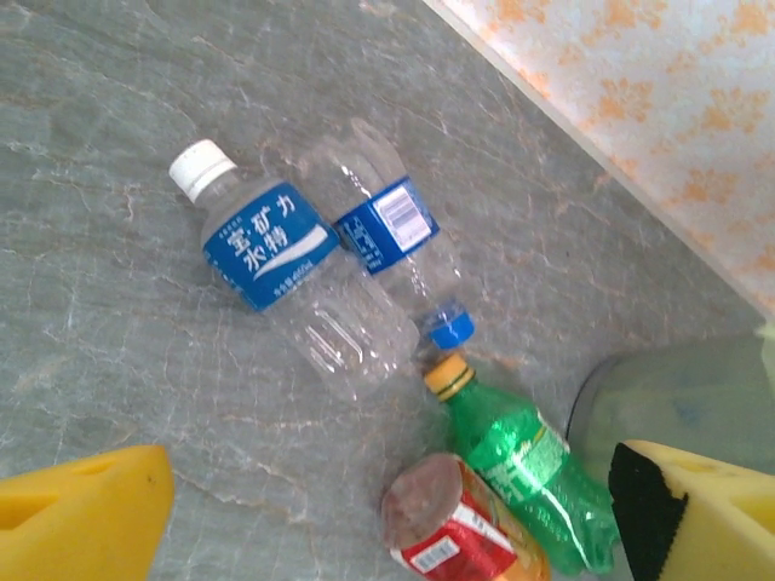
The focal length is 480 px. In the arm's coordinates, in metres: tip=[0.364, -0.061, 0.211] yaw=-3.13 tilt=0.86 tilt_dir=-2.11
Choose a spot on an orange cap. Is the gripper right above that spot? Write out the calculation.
Orange cap: at (449, 377)
Where the gripper would land: (206, 436)
Offset right in the image ≈ 0.142 m
Offset up in the image ≈ 0.033 m
Image right, in the arm's axes = (cos(yaw), sin(yaw)) = (cos(-3.13), sin(-3.13)) = (-1.000, -0.012)
Image up, in the arm's axes = (-sin(yaw), cos(yaw)) = (0.012, -1.000)
Move = offset right × image right + offset up × image up = 0.142 × (-1.000, -0.012) + 0.033 × (0.012, -1.000) = (-0.142, -0.035) m
New position = tip + move = (0.364, -0.061) + (-0.142, -0.035) = (0.222, -0.096) m
Distance to move = √((-0.142)² + (-0.035)²) = 0.146 m
Lined up (within 0.02 m)? 0.146 ≥ 0.02, so no
